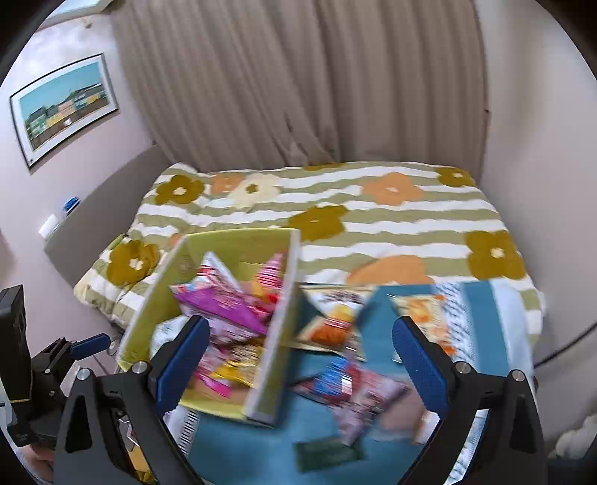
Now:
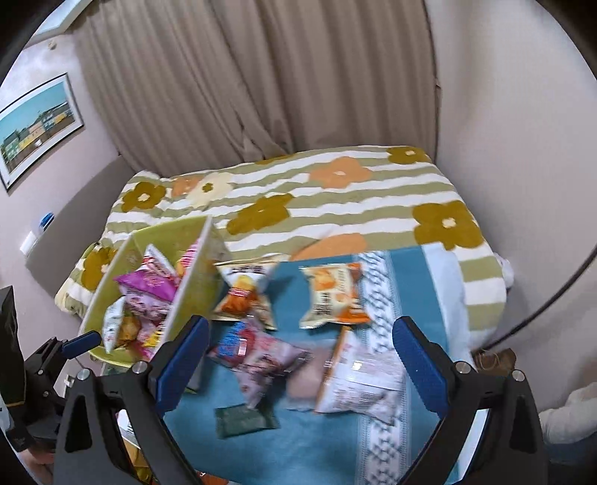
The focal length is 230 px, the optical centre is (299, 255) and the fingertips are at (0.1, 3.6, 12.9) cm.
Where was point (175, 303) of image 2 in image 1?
[273, 336]
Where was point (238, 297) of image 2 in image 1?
[336, 328]
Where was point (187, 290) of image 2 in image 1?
[282, 319]
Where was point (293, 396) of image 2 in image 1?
[386, 428]
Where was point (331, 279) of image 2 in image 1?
[427, 313]
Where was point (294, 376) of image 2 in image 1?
[390, 410]
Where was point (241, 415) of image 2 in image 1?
[327, 449]
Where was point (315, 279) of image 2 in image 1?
[409, 311]
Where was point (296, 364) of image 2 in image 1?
[396, 399]
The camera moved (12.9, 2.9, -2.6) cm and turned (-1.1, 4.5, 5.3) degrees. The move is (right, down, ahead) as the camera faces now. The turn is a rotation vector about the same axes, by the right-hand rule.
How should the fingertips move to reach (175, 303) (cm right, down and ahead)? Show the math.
Match in image 1: (273, 336)
Lens distortion: too large to triangulate
Estimated depth ≈ 28.0 cm
Right of the camera ≈ -17.3 cm
Down from the camera ≈ 6.7 cm
Offset = (right, down, depth) − fingertips = (-17.3, 6.7, 28.0) − (0.1, 3.6, 12.9) = (-17.4, 3.1, 15.1) cm
Between the fingers? no
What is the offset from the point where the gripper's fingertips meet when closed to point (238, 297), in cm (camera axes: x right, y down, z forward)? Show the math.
Match in image 1: (336, 328)
Lens distortion: small
With the camera's turn undone = (336, 328) rotated by (1.1, -4.5, -5.3) degrees = (324, 320)
Disparity in x = 324 − 238 = 86 px
Pixels from centre = 324 − 299 = 25 px
Depth = (focal length × move right − pixels from centre × move ahead) ÷ disparity = (230 × 12.9 − 25 × (-2.6)) ÷ 86 = (2967 − (-65)) ÷ 86 = 3032 ÷ 86 = 35.3 cm
Right of the camera ≈ -9.8 cm
Down from the camera ≈ 6.7 cm
Offset = (right, down, depth) − fingertips = (-9.8, 6.7, 35.3) − (0.1, 3.6, 12.9) = (-9.9, 3.1, 22.4) cm
Between the fingers? no
